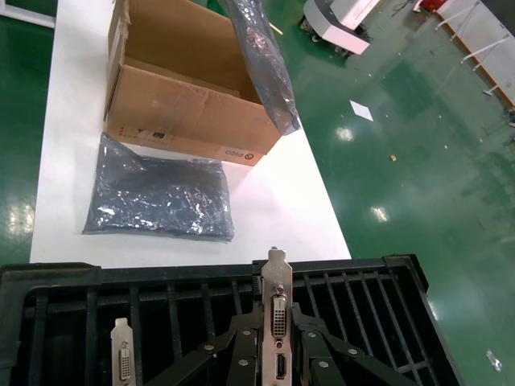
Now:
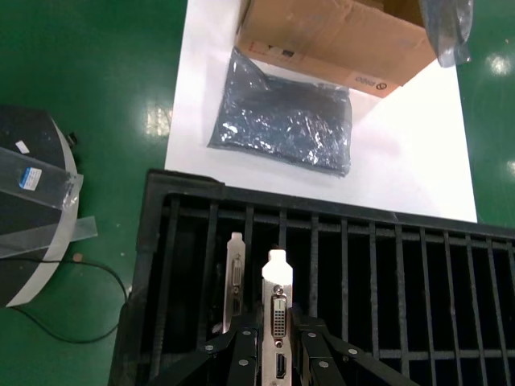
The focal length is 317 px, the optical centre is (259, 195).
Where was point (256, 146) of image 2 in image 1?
[137, 225]
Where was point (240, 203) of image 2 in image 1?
[121, 285]
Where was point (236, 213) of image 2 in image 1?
[118, 297]
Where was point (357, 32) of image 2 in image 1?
[218, 114]
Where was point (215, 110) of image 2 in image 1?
[88, 195]
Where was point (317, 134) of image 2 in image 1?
[198, 205]
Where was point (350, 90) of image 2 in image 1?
[222, 162]
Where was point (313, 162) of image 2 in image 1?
[198, 231]
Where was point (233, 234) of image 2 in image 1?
[117, 320]
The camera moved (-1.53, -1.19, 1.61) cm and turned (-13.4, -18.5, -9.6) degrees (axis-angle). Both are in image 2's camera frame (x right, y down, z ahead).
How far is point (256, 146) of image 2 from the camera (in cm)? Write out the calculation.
Same point in image 1: (137, 225)
Lens distortion: small
Without the rotation = (137, 225) rotated by (13.4, 18.5, 9.6) degrees = (247, 139)
Disparity in x = 247 − 256 = -9 px, too small to triangulate
Estimated depth ≈ 48.6 cm
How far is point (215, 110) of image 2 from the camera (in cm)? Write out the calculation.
Same point in image 1: (88, 195)
Lens distortion: small
Without the rotation = (88, 195) rotated by (13.4, 18.5, 9.6) degrees = (208, 105)
Disparity in x = 208 − 215 = -7 px, too small to triangulate
Estimated depth ≈ 50.1 cm
